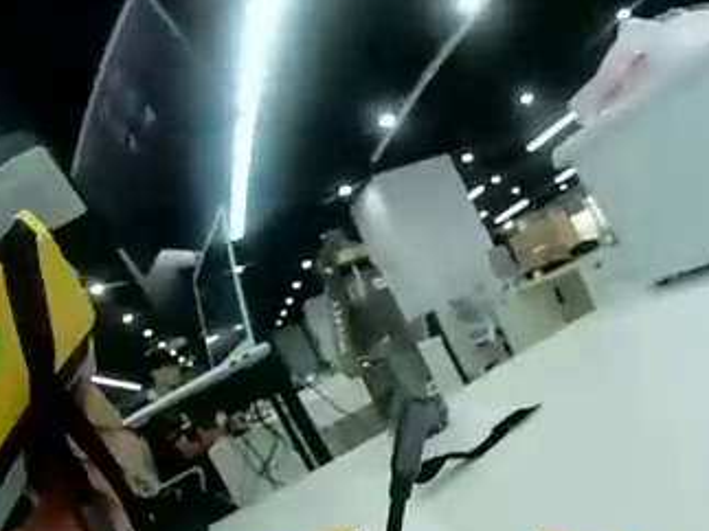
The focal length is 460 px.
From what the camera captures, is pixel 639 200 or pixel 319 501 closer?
pixel 319 501

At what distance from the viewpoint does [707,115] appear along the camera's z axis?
1.449 ft

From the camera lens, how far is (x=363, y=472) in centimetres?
45.5

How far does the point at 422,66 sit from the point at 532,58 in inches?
49.57

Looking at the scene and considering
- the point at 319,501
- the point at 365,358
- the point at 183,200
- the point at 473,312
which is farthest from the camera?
the point at 473,312

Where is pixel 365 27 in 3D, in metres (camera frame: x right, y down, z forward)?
(-0.003, -1.760, 3.126)

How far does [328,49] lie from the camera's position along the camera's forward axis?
3.234 m

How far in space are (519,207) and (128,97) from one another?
198.78 inches

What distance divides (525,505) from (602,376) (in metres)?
0.201

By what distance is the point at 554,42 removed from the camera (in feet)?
12.800

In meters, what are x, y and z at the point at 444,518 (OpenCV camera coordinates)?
(0.050, 0.155, 0.250)

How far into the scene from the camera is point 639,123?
1.773 feet

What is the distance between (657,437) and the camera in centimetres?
19.9

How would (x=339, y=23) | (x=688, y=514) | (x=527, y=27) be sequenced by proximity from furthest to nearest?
(x=527, y=27)
(x=339, y=23)
(x=688, y=514)

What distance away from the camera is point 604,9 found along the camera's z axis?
11.309 ft

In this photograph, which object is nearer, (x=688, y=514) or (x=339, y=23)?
(x=688, y=514)

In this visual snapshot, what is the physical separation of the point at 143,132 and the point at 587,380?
87.0 cm

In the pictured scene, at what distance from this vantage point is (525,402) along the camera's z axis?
0.413 metres

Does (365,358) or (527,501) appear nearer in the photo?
(527,501)

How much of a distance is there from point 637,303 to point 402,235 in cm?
479.2

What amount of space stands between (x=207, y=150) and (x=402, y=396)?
1.850 feet

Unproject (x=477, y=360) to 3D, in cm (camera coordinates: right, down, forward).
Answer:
(131.4, 102.9, 480.0)

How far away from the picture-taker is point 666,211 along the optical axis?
56.7cm
